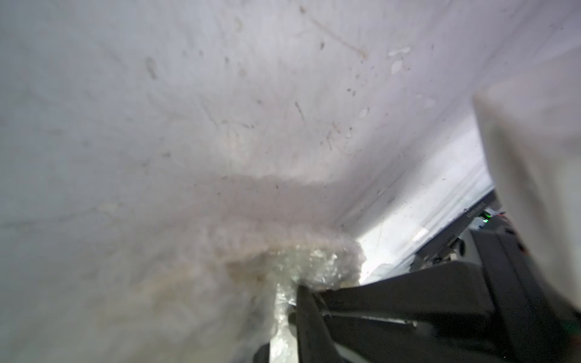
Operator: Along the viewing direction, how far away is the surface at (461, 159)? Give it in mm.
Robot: 146mm.
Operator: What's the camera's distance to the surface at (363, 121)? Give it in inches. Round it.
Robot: 3in.
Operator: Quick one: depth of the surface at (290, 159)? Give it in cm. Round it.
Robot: 7cm.
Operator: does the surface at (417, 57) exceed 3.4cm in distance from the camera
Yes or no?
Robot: Yes.
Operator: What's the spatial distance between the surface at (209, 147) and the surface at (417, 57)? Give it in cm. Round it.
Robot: 8cm.
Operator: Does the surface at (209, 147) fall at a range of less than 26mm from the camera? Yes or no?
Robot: No.
